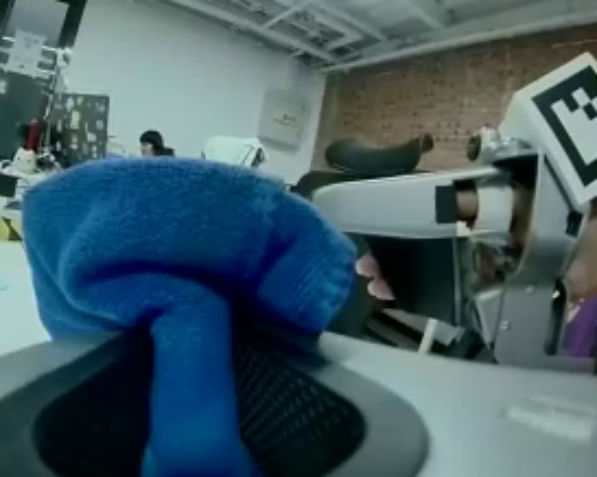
Query: Could you work out the distance between the point at (246, 163) and the blue cloth at pixel (173, 246)? I need it in centimeters. Round it.
Result: 190
Query: Is the gap between the camera and the blue cloth at pixel (173, 246) smaller than 10 centimeters?
Result: Yes
Query: Calculate the distance from the point at (202, 180) to the point at (350, 60). I need it in centimeters. Round it.
Result: 430
Query: Order the point at (331, 405) and the point at (350, 60) by distance to the camera: which is closest?
Result: point at (331, 405)
Query: How far from the point at (331, 405) is the point at (252, 342)? I need it in centimeters. Round it.
Result: 3
Query: Checking: how far is the point at (38, 14) from the point at (204, 213)? I need it in centimeters. Round it.
Result: 398
